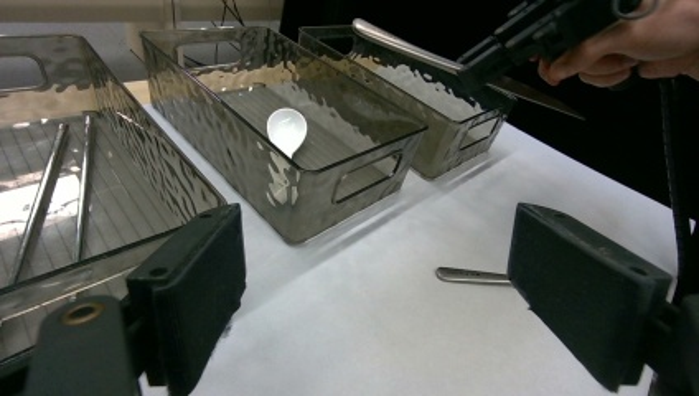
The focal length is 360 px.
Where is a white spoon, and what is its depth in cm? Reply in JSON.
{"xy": [286, 131], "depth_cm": 37.9}
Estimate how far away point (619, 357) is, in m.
0.07
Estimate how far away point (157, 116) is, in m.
0.38
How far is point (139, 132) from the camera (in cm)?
27.2
